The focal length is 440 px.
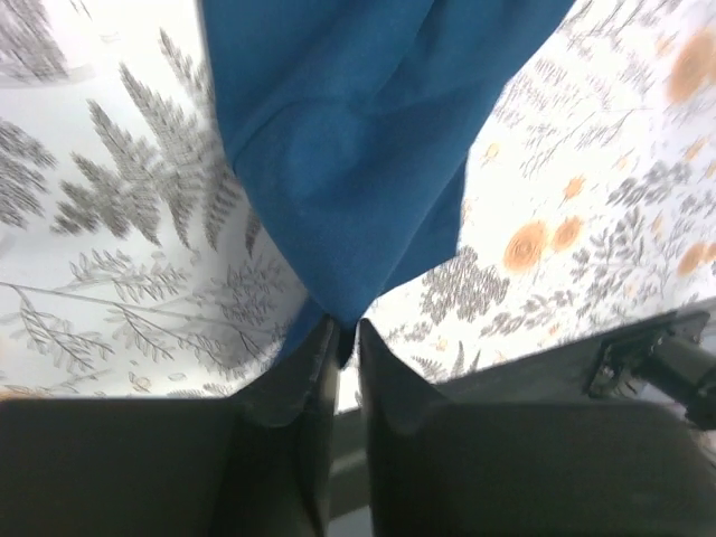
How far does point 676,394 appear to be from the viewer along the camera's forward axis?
44.7 centimetres

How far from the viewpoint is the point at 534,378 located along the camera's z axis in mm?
408

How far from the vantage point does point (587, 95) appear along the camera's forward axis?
275 mm

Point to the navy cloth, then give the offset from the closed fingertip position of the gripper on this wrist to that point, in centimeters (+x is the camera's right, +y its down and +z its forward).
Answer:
(358,134), offset (0.5, -7.6, 3.5)

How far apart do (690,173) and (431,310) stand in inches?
10.70

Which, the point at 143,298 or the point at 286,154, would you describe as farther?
the point at 143,298

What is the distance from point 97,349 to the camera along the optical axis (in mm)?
205

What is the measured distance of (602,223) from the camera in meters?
0.344

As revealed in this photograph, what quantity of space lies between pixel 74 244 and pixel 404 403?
0.165m

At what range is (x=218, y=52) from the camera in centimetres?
16.9

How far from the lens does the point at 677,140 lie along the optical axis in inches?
13.40

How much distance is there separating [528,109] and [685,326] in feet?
1.336

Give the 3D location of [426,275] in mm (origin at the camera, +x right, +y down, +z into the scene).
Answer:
(50, 2, 281)

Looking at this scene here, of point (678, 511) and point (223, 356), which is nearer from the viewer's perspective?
point (678, 511)

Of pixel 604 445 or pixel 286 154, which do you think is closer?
pixel 604 445

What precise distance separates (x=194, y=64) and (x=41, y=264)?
0.102m

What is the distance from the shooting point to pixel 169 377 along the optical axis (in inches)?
9.04

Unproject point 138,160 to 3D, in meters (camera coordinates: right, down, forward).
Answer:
(-0.085, -0.045, 0.177)
